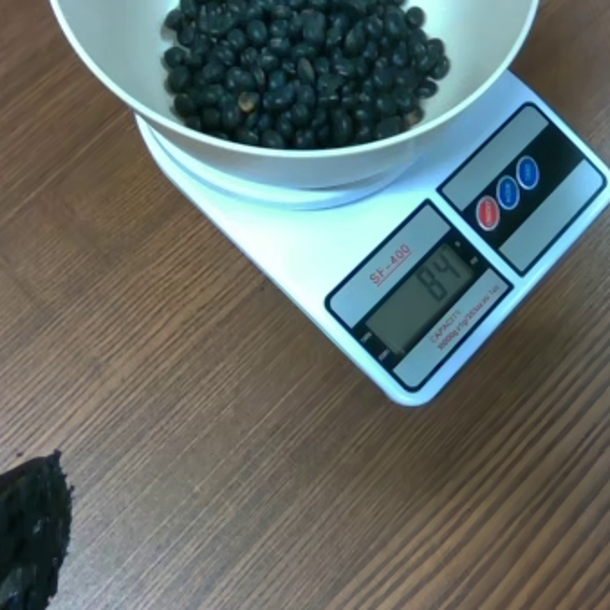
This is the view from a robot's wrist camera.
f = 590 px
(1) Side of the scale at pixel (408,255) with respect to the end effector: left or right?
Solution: Right
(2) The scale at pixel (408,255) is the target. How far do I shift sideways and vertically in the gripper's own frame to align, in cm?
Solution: 2.4 centimetres to the right, then 2.9 centimetres down
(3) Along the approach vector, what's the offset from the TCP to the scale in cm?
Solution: 16.8 centimetres
